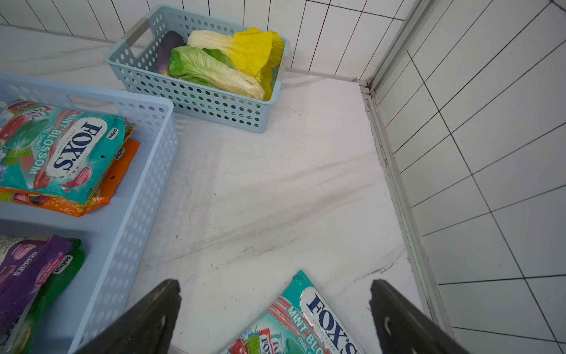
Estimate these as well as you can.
the basket near 199,101 depth ... 362 millimeters
Tool tip up/down in camera frame to the basket near 199,101 ... Up
finger-to-orange-edged bag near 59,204 gap ... 341 millimeters
sideways move to the basket near 199,101 ... Left: 142 millimeters
